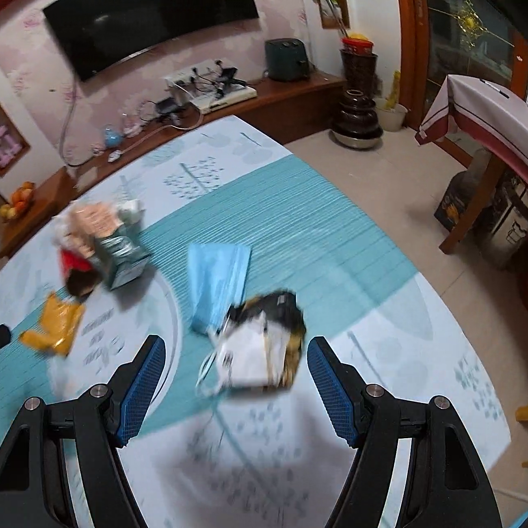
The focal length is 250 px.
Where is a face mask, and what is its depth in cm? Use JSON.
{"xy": [217, 276], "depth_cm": 23.9}
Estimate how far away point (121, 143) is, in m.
1.265
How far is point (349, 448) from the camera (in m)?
0.157
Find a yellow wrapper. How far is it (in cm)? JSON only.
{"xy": [57, 325], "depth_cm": 25.9}
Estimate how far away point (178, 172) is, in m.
0.378
